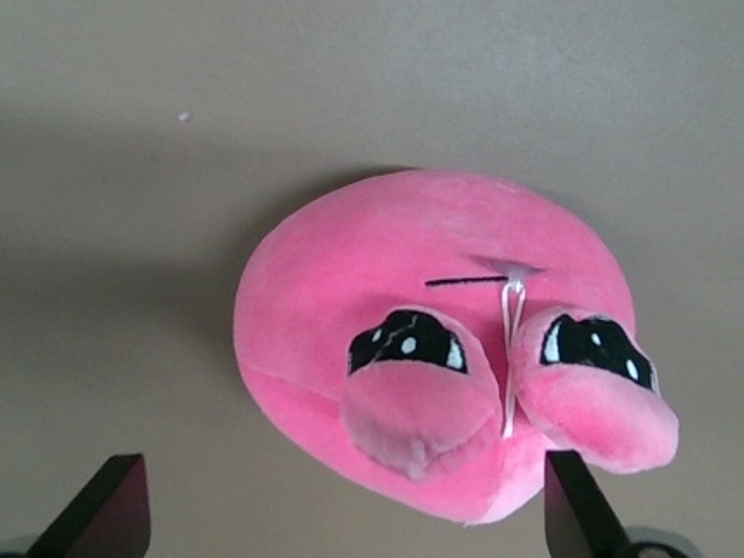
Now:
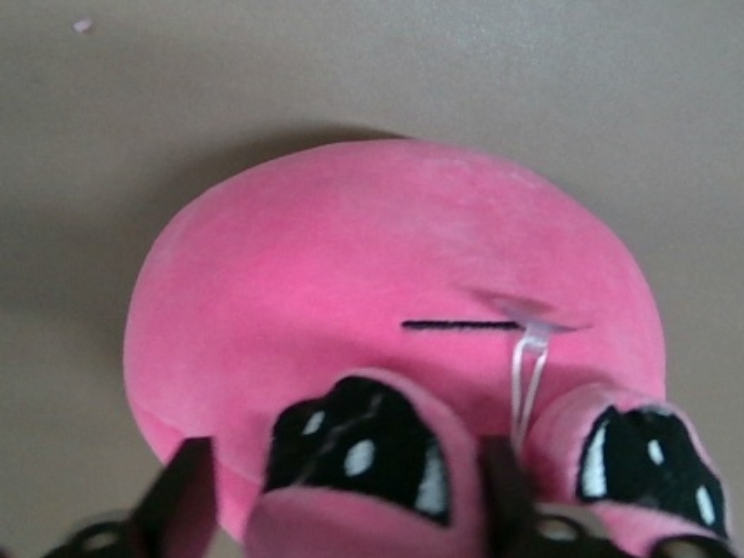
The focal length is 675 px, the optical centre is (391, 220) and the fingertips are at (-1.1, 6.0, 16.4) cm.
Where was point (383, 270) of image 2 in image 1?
[410, 250]
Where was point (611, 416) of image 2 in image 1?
[564, 319]
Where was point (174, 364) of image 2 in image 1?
[275, 331]
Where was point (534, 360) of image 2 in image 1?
[517, 297]
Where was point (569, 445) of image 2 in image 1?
[536, 336]
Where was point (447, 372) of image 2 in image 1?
[459, 309]
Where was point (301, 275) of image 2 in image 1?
[355, 260]
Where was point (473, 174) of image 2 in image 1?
[469, 186]
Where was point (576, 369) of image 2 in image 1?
[547, 301]
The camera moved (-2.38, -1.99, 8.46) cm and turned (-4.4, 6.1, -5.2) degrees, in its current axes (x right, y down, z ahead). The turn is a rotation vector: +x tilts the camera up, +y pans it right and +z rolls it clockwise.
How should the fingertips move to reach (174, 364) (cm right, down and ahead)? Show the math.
In image 1: (275, 331)
Lens distortion: small
With the camera's turn undone = (275, 331) rotated by (4.4, -6.1, 5.2) degrees = (193, 266)
Shift in y = 266 - 364 = -98 px
Pixels from centre = 266 - 220 = 46 px
Depth = (focal length · move down - pixels from centre · move ahead) / shift = (675 · (-1.99) - 46 · 8.46) / (-98) = (-1343.25 - 389.16) / (-98) = -1732.41 / (-98) = 17.7 cm
Right of the camera = (x - centre x) · depth / focal length = (174 - 391) · 17.7 / 675 = -5.7 cm
Down from the camera = (y - centre y) · depth / focal length = (364 - 220) · 17.7 / 675 = 3.8 cm
From the fingertips = (right, down, depth) - fingertips = (-5.7, 3.8, 17.7) - (-1.1, 6.0, 16.4) = (-4.6, -2.2, 1.3) cm
Between the fingers? no
